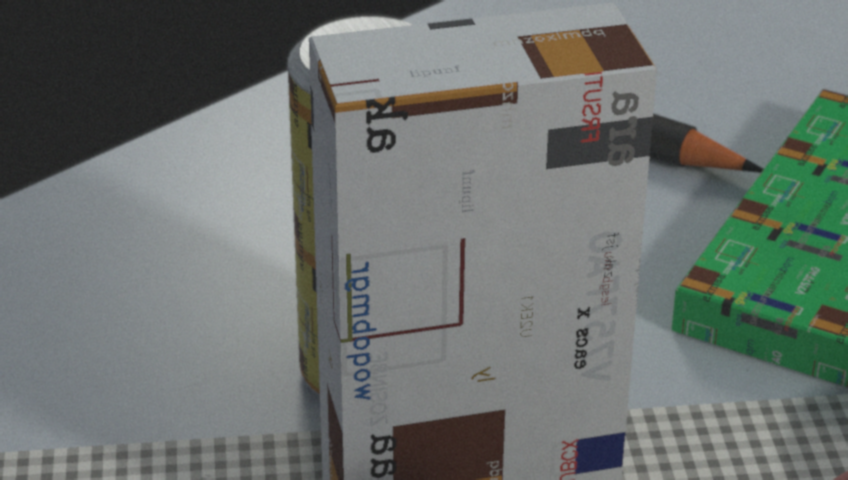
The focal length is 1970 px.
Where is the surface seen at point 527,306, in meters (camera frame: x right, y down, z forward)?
(0.031, 0.020, 0.588)

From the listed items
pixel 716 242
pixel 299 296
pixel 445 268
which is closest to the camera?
pixel 445 268

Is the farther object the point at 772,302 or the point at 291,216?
the point at 291,216

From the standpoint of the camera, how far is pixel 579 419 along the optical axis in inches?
24.40

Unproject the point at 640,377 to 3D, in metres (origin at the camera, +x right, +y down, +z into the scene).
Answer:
(0.079, 0.050, 0.715)

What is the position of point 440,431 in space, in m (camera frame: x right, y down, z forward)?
(0.005, 0.059, 0.609)

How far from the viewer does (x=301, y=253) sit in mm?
671

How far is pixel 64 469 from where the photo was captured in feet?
2.205

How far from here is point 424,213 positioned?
560 mm

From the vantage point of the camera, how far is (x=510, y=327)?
59.2cm

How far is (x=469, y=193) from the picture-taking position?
55.9 centimetres

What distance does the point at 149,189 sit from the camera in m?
0.812

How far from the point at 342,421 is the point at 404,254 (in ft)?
0.205

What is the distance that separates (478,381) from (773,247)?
189 mm

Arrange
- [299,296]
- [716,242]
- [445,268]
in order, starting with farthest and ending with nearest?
[716,242], [299,296], [445,268]

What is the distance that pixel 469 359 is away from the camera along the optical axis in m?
0.595

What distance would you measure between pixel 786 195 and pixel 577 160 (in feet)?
0.767

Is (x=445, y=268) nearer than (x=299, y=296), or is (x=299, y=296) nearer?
(x=445, y=268)

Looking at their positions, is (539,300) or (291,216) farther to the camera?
(291,216)

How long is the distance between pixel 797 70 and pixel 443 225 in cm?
37.5

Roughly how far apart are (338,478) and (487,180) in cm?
12.1

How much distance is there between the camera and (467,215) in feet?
1.849

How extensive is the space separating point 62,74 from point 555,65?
5.279 feet
